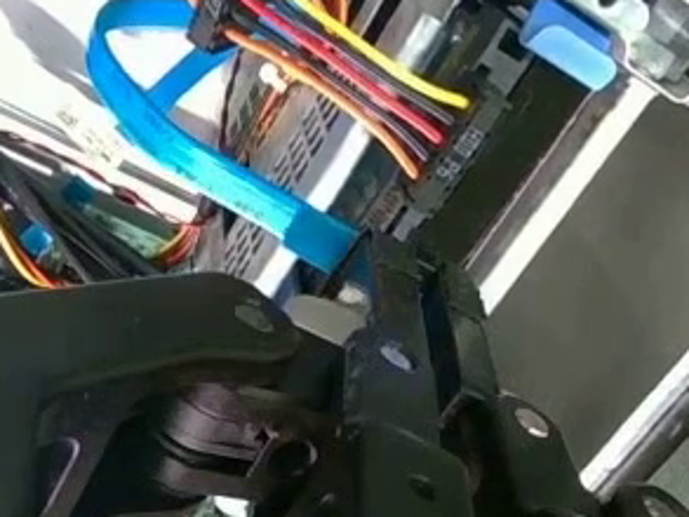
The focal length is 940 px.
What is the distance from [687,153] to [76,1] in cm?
19.4

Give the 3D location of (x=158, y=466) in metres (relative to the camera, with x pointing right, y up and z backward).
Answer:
(-0.023, -0.025, -0.112)

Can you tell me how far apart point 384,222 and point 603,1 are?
0.06 m

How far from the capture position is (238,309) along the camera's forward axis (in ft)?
0.38

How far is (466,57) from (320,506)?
0.10 metres

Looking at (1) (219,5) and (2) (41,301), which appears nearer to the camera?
(2) (41,301)

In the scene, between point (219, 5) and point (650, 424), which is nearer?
point (219, 5)

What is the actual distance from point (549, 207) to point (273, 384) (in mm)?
87

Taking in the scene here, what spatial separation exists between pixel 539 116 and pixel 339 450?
0.10 m

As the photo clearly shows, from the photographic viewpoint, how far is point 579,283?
26.9cm

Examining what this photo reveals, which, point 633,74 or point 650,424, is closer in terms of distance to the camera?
point 633,74

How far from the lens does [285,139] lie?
22.5cm

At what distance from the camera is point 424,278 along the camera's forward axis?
0.16 metres

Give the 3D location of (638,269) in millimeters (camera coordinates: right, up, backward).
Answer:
(77, -3, -244)

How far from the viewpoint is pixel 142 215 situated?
0.905 ft

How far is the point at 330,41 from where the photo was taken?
0.533ft

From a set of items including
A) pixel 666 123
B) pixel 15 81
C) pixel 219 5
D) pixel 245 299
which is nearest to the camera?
pixel 245 299

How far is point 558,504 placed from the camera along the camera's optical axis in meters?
0.11

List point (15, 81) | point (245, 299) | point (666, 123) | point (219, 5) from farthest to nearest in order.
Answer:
point (15, 81)
point (666, 123)
point (219, 5)
point (245, 299)

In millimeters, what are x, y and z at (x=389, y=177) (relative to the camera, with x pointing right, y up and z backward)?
(9, 15, -182)

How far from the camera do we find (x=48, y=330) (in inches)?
3.71

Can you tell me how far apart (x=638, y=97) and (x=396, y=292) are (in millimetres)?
65

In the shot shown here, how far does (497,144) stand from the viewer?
178 mm
